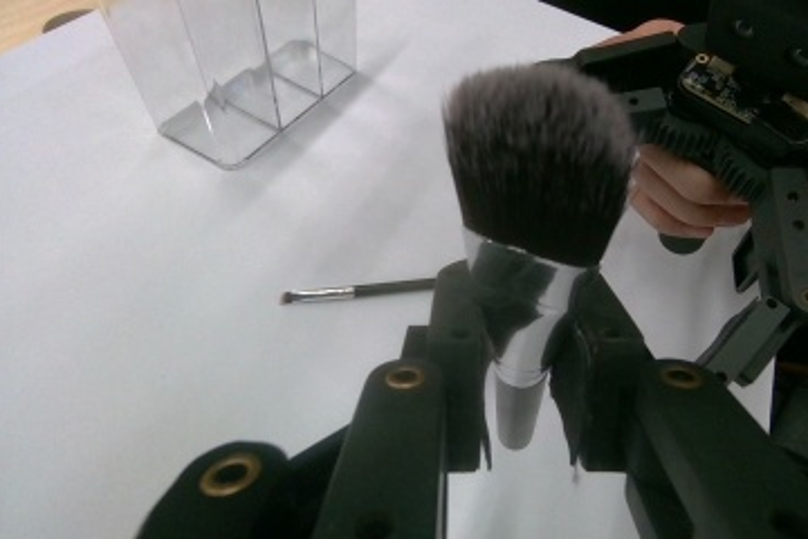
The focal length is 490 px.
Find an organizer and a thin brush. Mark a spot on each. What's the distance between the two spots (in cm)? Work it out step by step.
Organizer: pixel (234, 72), depth ~ 24.3 cm
Thin brush: pixel (360, 293), depth ~ 24.7 cm
Offset in the image plane ~ 12.7 cm
Depth offset = 24.7 - 24.3 = 0.4 cm
Straight-line distance = sqrt(offset in the image plane**2 + depth offset**2) = sqrt(12.7**2 + 0.4**2) = 12.7 cm
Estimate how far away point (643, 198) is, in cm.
22.5
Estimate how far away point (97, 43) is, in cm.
31.6
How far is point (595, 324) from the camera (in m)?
0.081
